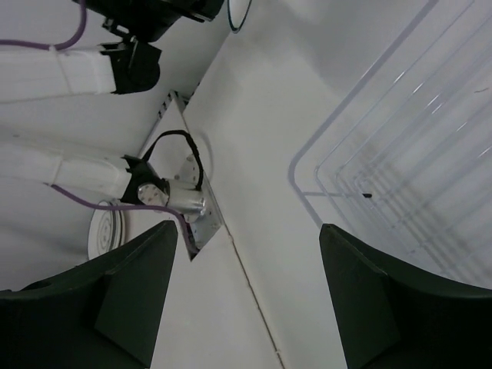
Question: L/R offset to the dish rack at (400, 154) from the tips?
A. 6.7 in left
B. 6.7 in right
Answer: B

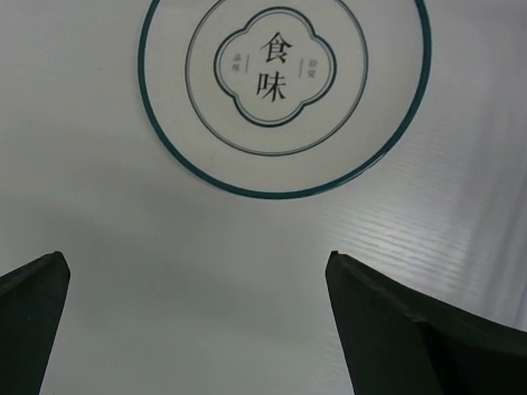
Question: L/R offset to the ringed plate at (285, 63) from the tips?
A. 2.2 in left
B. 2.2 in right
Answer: B

